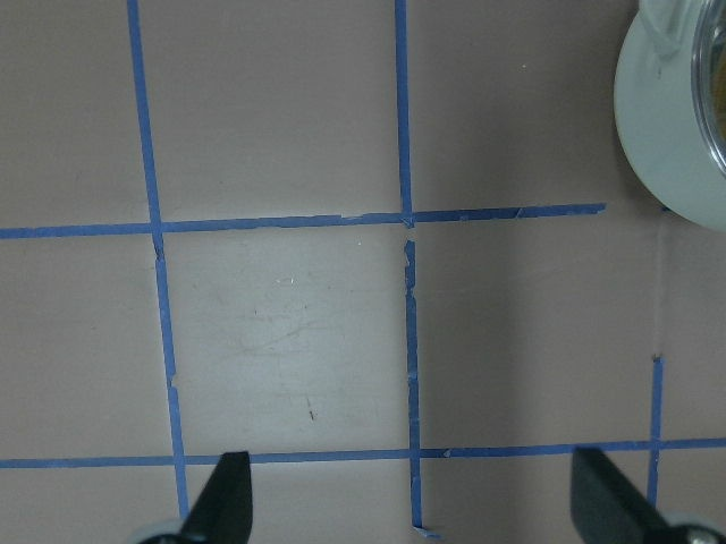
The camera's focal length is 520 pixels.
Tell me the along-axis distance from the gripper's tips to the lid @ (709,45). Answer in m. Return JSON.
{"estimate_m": 0.21}
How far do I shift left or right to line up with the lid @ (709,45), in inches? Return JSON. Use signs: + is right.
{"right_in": 8}
